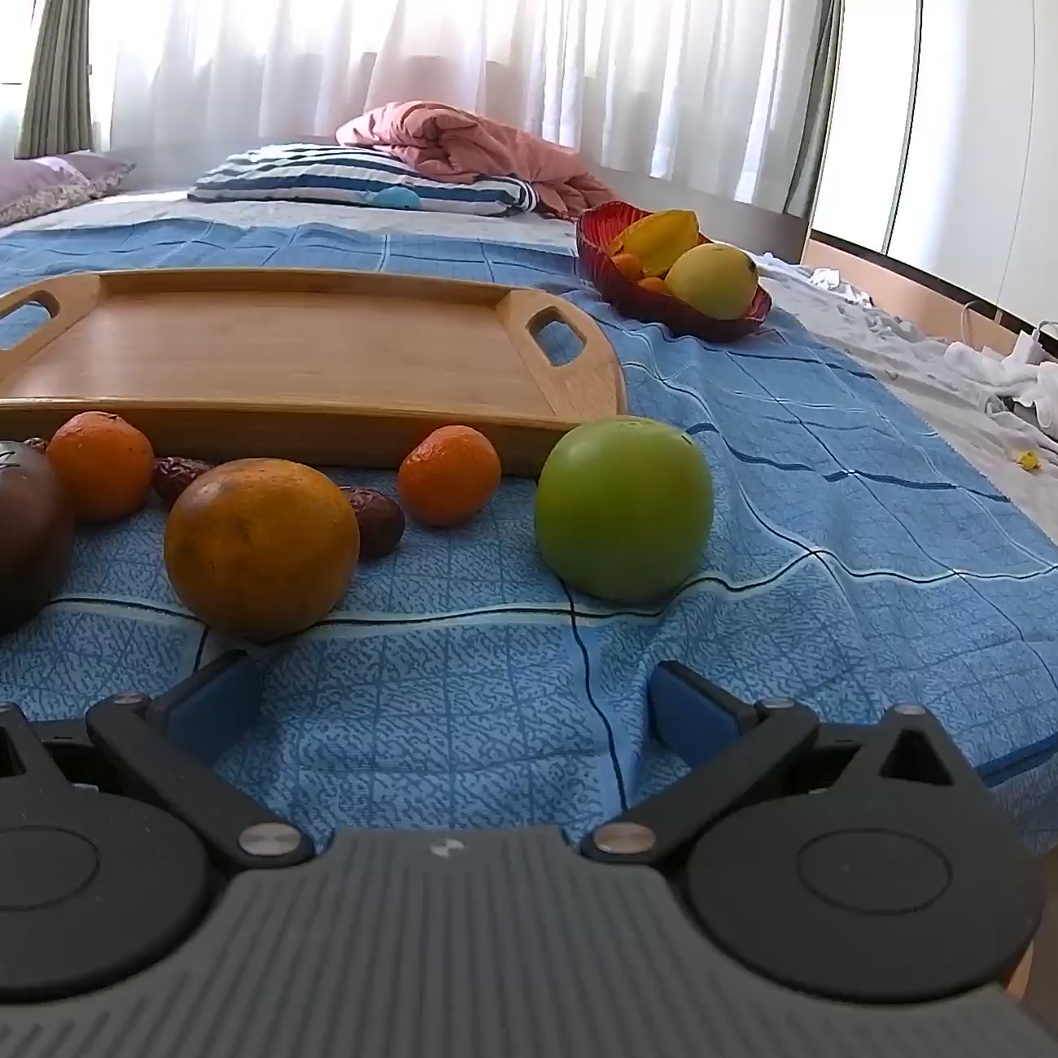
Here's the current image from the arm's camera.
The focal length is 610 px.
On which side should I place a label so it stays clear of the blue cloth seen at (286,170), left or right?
right
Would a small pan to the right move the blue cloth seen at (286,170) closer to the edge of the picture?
yes
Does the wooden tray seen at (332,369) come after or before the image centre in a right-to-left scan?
after
